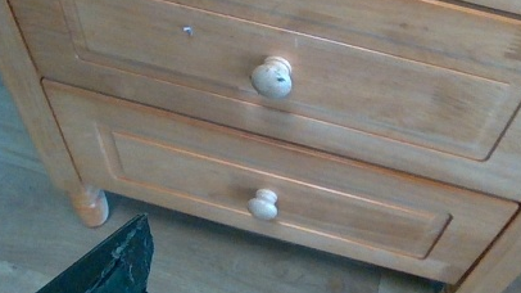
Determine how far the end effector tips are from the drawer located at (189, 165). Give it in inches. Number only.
13.8
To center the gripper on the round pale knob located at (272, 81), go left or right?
left
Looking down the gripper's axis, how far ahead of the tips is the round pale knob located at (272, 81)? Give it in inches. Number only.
7.9
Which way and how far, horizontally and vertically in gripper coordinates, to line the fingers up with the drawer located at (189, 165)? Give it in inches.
left by 4.4; down by 7.3
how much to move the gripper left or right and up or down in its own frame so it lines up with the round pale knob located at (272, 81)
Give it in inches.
left by 1.3; down by 2.7
